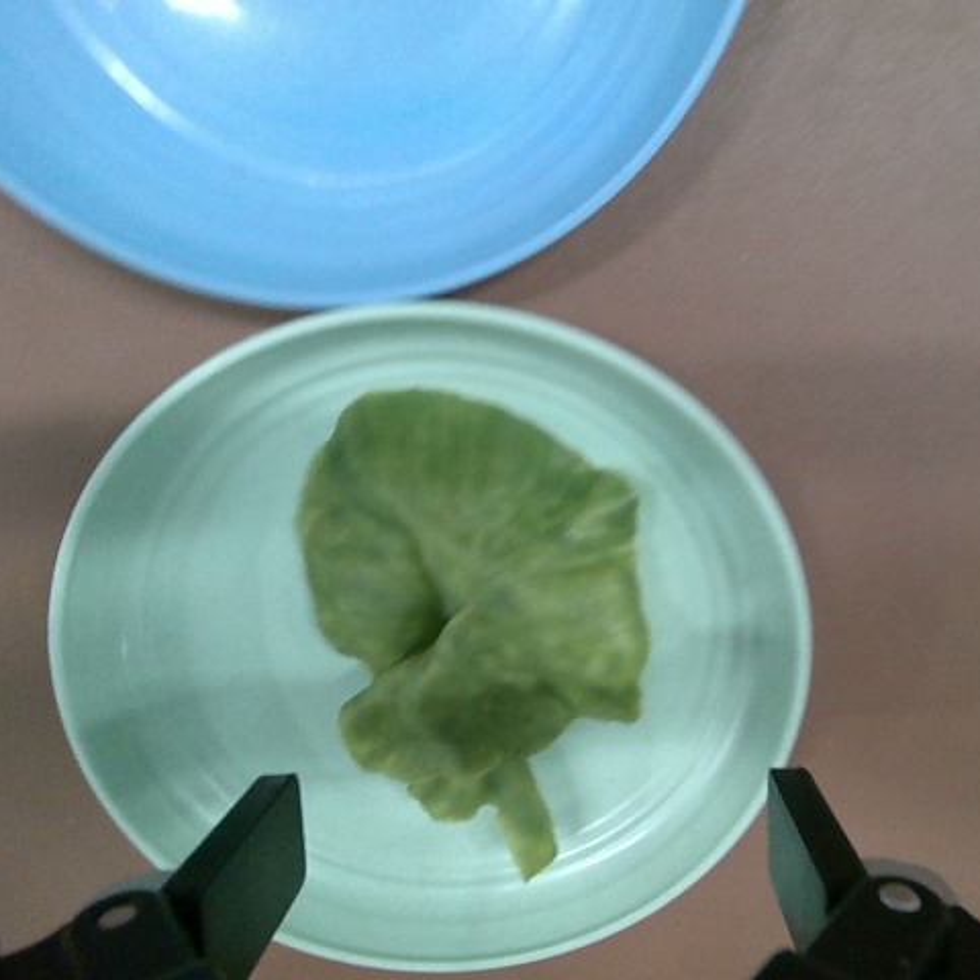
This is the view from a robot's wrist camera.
How far do you have to raise or lower the gripper, in its own frame, to point straight at the blue plate at (323,123)? Give it in mm. 146 mm up
How far do you have to raise or lower the gripper, in its own frame, to point straight at the lettuce at (474,615)? Give it in mm. 26 mm up
How far do you have to raise or lower the gripper, in its own frame, to point straight at the mint green plate at (750,593)? Give it in mm. 26 mm up
Operator question: is the lettuce at (474,615) to the gripper's left in this view? True or false? true
What's the approach distance from the fingertips to the mint green plate at (750,593)? Give it in mm. 55 mm
what's the forward distance to the lettuce at (474,615) from the fingertips along the approach axis
Give it in mm. 36 mm
Is the blue plate at (323,123) still farther away than 91 mm along the line the tool tip is pointing? True or false? false
